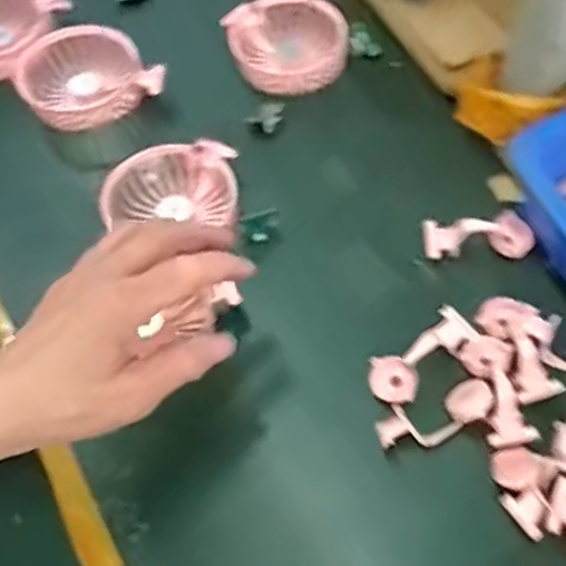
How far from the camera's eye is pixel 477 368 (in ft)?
1.484

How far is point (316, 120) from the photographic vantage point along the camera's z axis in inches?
22.95

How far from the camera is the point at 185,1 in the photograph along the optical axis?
71.3 cm

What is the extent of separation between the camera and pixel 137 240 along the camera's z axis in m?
0.410

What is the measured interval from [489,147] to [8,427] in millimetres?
376

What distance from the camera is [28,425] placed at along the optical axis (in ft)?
1.193

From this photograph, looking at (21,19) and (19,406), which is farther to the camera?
(21,19)

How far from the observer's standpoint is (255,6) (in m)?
0.618

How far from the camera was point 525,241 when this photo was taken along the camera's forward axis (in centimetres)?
49.8

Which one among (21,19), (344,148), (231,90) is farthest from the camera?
(231,90)

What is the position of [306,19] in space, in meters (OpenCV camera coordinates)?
(0.022, -0.215, 0.614)

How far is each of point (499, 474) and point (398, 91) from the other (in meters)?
0.315

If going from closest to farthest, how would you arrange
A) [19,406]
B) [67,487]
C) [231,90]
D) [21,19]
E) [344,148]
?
1. [19,406]
2. [67,487]
3. [344,148]
4. [21,19]
5. [231,90]

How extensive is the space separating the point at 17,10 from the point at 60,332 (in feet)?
1.263

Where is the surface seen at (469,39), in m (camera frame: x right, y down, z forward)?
(0.159, -0.205, 0.613)

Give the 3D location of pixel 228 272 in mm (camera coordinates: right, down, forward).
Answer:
(-29, -5, 418)

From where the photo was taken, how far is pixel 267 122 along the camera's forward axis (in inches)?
22.77

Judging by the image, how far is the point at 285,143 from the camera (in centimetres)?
58.2

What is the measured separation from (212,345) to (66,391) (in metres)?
0.076

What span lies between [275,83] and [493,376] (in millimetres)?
296

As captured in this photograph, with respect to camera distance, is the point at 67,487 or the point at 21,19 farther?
the point at 21,19

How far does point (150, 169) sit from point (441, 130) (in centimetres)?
22.1

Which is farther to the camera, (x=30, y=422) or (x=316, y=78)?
(x=316, y=78)
